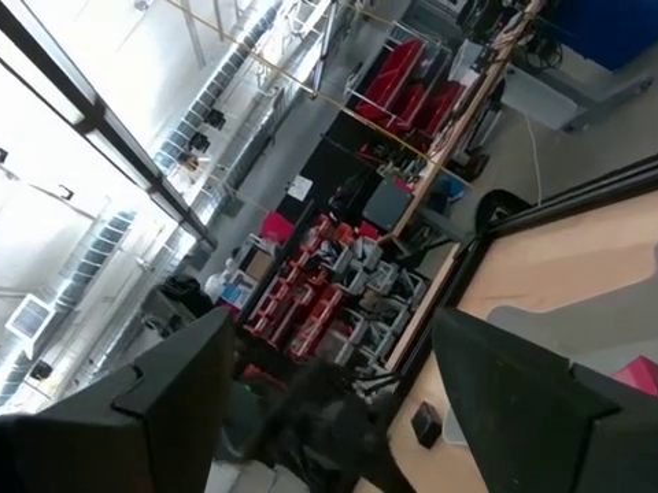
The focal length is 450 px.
Prompt: How much distance separates the camera from the surface at (300, 271)?
Response: 249 cm or so.

Prompt: How far into the scene is the surface at (7, 237), counting from the camera?
Response: Somewhere near 318 cm.

Prompt: How far from the surface at (108, 39) is the surface at (300, 271)?
Response: Around 210 cm, point to point.

Prompt: Is the separation between the surface at (584, 41) and the camera under 100 cm?
Response: No

